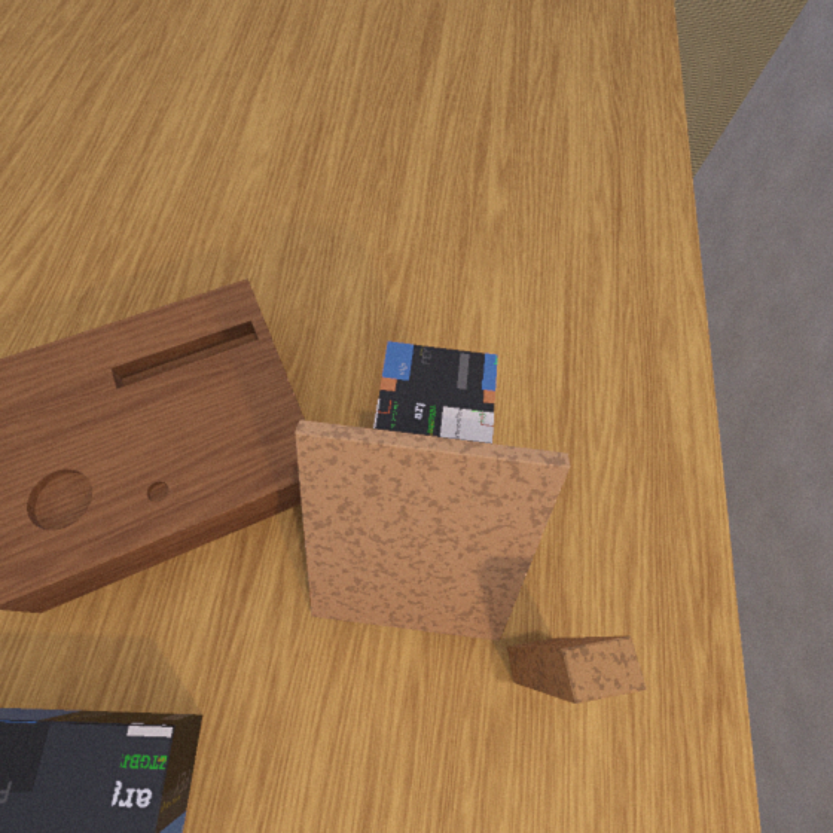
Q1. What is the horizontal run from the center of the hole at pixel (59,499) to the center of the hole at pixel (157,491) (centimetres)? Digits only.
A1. 4.9

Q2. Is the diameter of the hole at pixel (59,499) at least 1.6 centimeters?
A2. Yes.

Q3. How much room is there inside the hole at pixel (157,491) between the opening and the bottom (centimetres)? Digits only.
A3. 0.4

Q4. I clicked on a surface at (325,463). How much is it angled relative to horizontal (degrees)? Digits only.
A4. 64

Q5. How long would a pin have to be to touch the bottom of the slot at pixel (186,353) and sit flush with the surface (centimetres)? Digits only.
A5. 1.3

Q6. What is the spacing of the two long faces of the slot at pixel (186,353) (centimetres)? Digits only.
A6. 1.5

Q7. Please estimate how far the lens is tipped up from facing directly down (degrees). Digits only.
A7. 23

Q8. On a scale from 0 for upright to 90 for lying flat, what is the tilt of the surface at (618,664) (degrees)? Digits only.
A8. 90

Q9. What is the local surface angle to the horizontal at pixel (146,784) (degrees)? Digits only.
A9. 0

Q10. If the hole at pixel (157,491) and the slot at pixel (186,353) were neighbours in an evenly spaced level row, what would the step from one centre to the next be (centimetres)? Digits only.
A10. 8.2

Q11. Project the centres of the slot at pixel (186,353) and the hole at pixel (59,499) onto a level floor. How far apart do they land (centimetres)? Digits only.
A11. 10.0

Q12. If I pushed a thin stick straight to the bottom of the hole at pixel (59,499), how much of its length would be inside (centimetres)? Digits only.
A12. 0.7

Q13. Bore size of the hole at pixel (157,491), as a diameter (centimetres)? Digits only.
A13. 1.1

